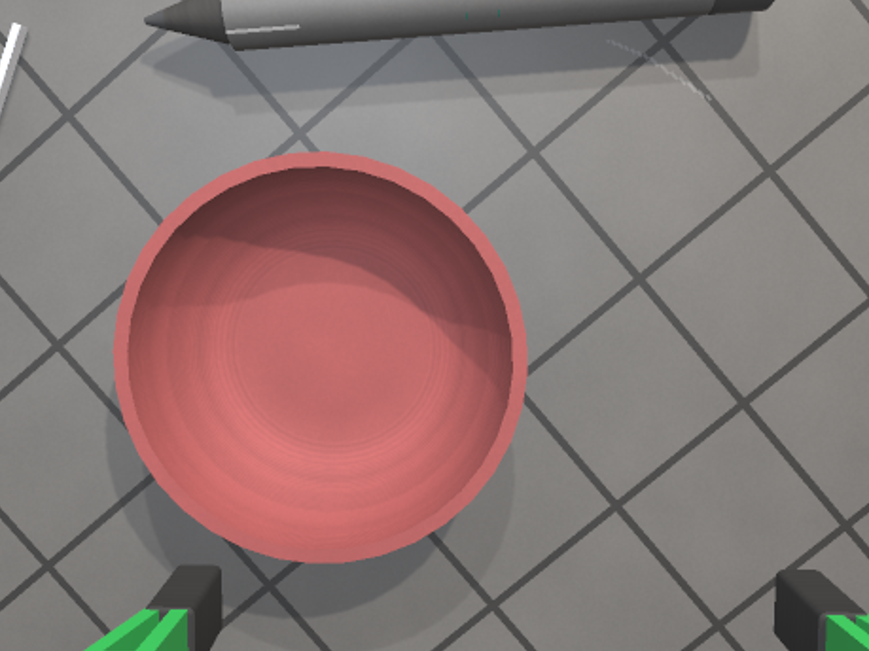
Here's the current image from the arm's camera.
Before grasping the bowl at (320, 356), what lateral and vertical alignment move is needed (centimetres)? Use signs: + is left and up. 3.6, 2.9
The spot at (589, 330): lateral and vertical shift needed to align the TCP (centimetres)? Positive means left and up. -2.6, 3.4
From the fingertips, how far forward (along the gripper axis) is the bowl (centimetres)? 6.0
